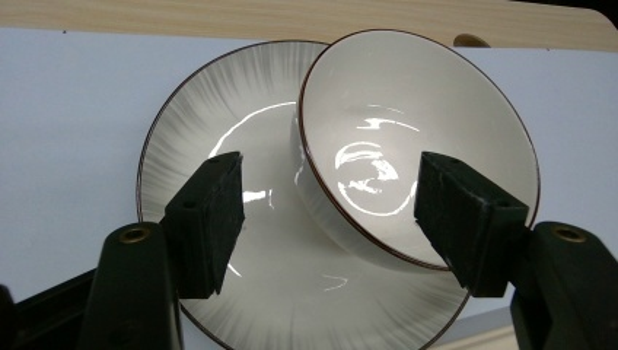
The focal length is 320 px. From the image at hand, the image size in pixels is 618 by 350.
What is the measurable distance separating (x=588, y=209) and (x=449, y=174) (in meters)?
0.233

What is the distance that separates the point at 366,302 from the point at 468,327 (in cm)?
6.2

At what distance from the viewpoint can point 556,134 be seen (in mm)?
265

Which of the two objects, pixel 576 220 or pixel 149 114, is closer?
pixel 149 114

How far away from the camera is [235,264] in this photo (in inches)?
6.34

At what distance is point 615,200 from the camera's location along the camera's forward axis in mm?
252

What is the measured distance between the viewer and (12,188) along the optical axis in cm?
15.5

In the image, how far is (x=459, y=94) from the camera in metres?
0.166

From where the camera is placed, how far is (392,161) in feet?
0.669

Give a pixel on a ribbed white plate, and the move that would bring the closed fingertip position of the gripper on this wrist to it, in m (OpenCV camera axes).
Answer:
(220, 131), offset (-0.061, -0.027, 0.072)

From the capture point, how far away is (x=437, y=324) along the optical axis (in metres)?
0.148

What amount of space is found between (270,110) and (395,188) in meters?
0.093

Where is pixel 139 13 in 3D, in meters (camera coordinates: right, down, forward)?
(-0.131, -0.124, 0.242)

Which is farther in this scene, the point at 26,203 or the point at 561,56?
the point at 561,56

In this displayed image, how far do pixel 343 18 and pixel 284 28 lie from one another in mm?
62

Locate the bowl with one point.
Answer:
(408,139)

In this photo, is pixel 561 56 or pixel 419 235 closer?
pixel 419 235

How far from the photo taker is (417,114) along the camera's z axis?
182mm

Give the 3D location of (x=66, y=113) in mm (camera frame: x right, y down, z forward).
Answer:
(-137, -35, 177)
